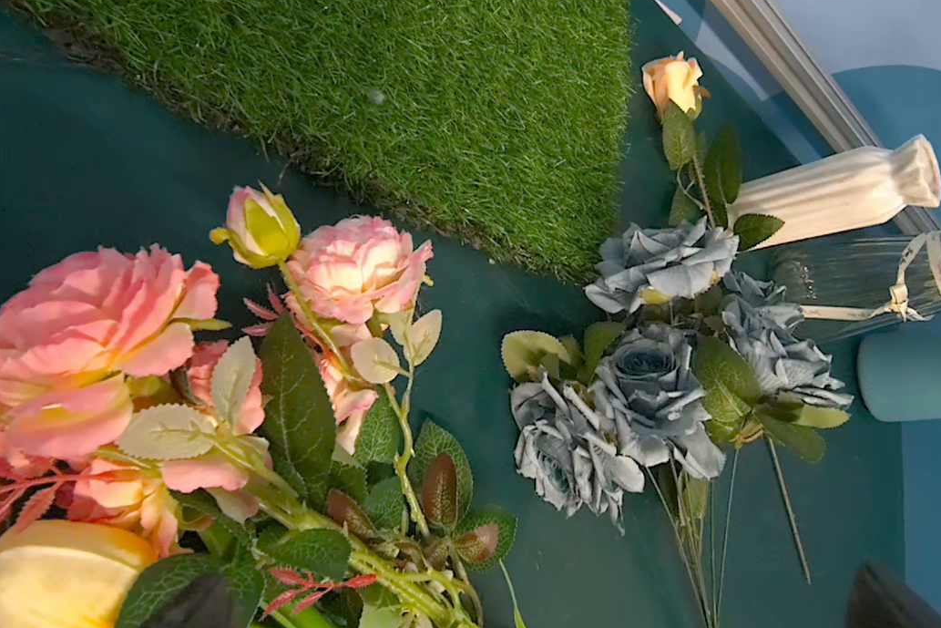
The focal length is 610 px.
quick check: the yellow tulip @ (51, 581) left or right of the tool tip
left
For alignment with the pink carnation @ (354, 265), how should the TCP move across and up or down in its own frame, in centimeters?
left 7.7; down 4.1
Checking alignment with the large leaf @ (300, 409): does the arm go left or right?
left
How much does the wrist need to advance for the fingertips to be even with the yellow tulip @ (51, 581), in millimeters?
50
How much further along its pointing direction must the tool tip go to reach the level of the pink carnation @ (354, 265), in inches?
6.2
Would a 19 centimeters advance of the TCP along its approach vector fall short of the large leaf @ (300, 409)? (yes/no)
no
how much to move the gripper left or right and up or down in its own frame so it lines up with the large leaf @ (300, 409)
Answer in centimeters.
left 9.1; down 7.4
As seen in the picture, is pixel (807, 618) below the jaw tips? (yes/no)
yes
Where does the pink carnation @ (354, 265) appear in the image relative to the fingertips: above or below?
above
